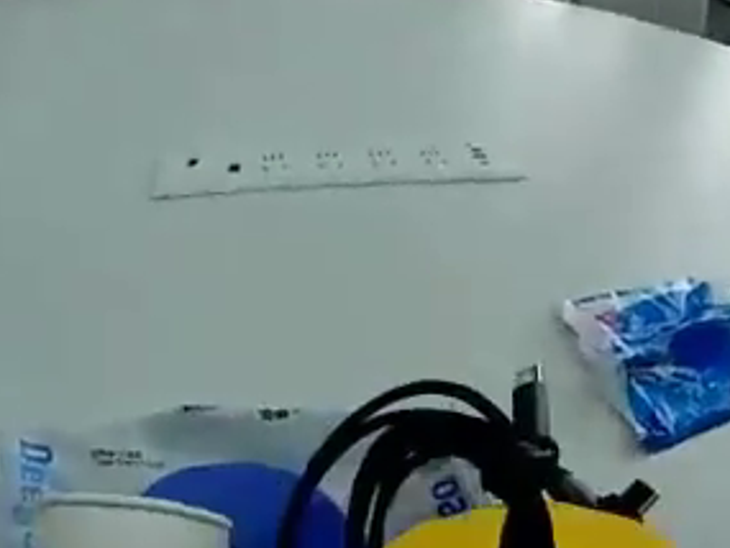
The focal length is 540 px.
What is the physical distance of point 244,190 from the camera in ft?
1.202

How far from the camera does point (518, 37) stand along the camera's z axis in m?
0.691

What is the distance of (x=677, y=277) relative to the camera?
353 millimetres

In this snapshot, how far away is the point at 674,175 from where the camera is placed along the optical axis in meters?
0.470

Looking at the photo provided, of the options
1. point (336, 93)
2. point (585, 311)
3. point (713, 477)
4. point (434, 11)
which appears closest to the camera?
point (713, 477)

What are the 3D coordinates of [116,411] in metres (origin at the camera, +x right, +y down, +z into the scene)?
(-0.126, 0.064, 0.240)

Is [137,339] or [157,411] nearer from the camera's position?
[157,411]

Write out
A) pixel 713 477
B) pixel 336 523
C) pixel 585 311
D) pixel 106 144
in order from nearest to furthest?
pixel 336 523 → pixel 713 477 → pixel 585 311 → pixel 106 144

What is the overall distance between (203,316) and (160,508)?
133 mm

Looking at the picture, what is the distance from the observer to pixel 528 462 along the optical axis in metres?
0.121

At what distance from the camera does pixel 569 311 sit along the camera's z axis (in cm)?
30.5

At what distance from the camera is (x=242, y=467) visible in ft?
0.714

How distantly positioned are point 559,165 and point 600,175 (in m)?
0.040

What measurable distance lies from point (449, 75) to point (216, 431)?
1.487 feet

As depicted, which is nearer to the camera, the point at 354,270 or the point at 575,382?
the point at 575,382

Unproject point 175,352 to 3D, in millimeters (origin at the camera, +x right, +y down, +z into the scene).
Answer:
(-101, 39, 268)

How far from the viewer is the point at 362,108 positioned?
469mm

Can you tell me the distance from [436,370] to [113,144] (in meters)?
0.306

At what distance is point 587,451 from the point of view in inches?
9.67

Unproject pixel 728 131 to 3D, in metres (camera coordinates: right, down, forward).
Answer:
(0.483, -0.200, 0.595)

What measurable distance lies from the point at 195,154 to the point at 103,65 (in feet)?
0.721

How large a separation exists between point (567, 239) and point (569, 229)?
0.042 ft

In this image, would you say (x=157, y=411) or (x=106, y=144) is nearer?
(x=157, y=411)
